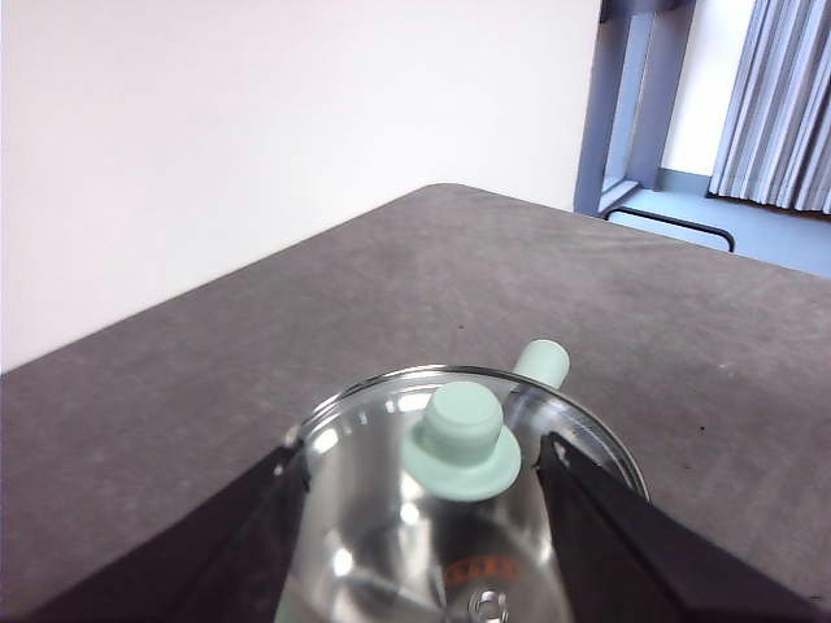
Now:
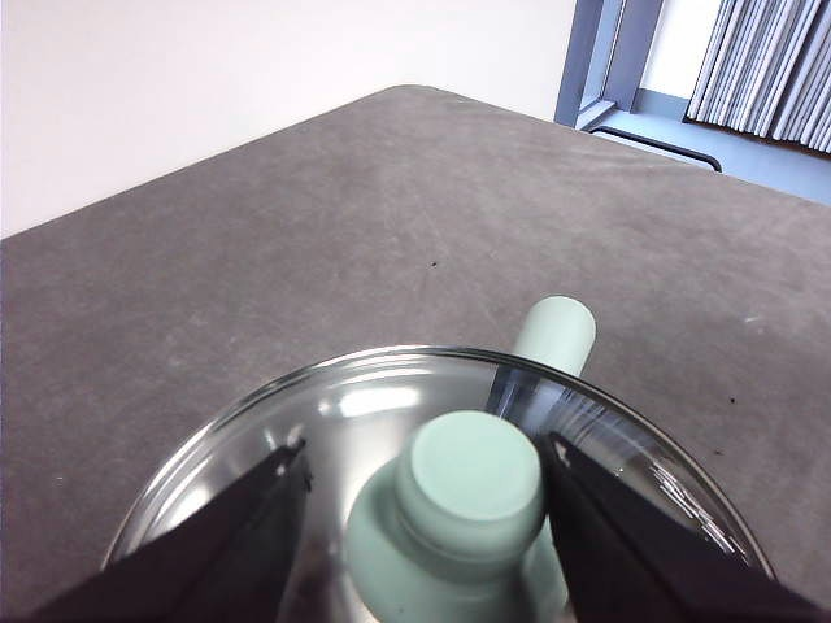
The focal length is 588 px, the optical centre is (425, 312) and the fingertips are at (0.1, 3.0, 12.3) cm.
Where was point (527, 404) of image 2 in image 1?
[514, 402]
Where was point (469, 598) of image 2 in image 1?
[467, 473]
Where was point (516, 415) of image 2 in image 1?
[504, 408]
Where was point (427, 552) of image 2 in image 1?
[445, 448]
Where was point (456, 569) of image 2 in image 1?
[458, 457]
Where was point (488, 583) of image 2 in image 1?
[476, 465]
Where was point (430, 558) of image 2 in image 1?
[443, 453]
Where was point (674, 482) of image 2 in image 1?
[593, 438]
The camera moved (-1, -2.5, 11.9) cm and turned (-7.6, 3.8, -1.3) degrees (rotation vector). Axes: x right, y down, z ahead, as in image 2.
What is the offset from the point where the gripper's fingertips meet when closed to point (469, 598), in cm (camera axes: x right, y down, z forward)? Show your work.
Match in image 1: (467, 473)
Lens distortion: small
With the camera's turn undone = (467, 473) rotated by (7.6, -3.8, 1.3) degrees = (425, 392)
Shift in y = 392 - 598 = -206 px
Pixels from centre = 392 - 312 = 80 px
Depth = (focal length × move down - pixels from centre × move ahead) / shift = (588 × (-2.5) - 80 × 11.9) / (-206) = (-1470 - 952) / (-206) = -2422 / (-206) = 11.8 cm
Right of the camera = (x - centre x) × depth / focal length = (469 - 425) × 11.8 / 588 = 0.9 cm
Down from the camera = (y - centre y) × depth / focal length = (598 - 312) × 11.8 / 588 = 5.7 cm
From the fingertips = (right, down, depth) - fingertips = (0.9, 5.7, 11.8) - (0.1, 3.0, 12.3) = (0.8, 2.7, -0.5) cm
Would closing now pinch that exact spot? no
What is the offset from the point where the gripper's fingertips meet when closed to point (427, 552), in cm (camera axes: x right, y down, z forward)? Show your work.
Match in image 1: (445, 448)
Lens distortion: small
With the camera's turn undone = (445, 448) rotated by (7.6, -3.8, 1.3) degrees = (404, 368)
Shift in y = 368 - 552 = -184 px
Pixels from centre = 368 - 312 = 56 px
Depth = (focal length × move down - pixels from centre × move ahead) / shift = (588 × (-2.5) - 56 × 11.9) / (-184) = (-1470 - 666.4) / (-184) = -2136.4 / (-184) = 11.6 cm
Right of the camera = (x - centre x) × depth / focal length = (427 - 425) × 11.6 / 588 = 0.0 cm
Down from the camera = (y - centre y) × depth / focal length = (552 - 312) × 11.6 / 588 = 4.7 cm
From the fingertips = (right, down, depth) - fingertips = (0.0, 4.7, 11.6) - (0.1, 3.0, 12.3) = (-0.1, 1.7, -0.7) cm
Would closing now pinch that exact spot? maybe
